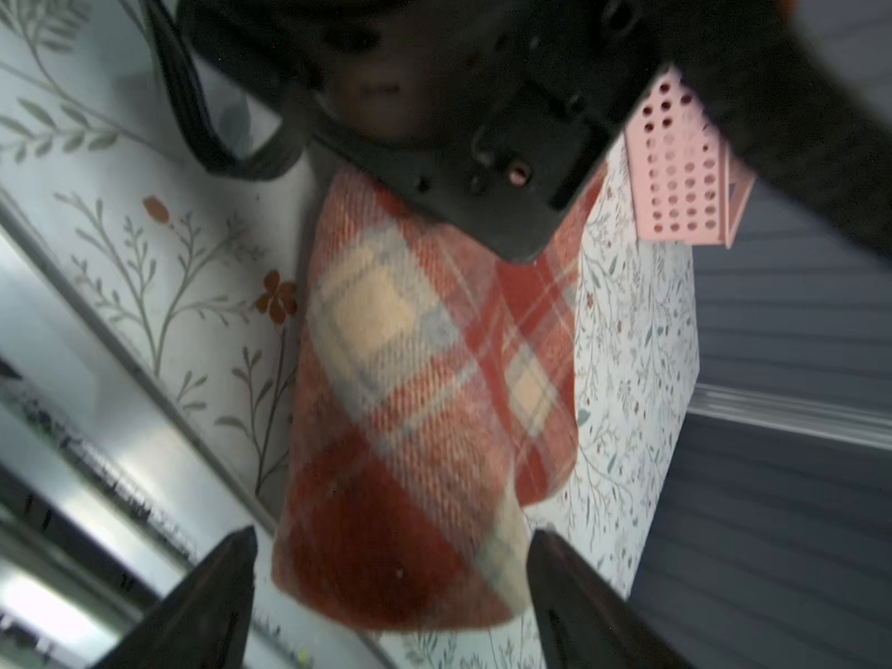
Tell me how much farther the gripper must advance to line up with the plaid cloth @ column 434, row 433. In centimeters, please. 2.6
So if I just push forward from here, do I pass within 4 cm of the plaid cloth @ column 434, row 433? yes
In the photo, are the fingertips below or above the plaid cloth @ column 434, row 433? below
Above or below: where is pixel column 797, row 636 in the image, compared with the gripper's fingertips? below
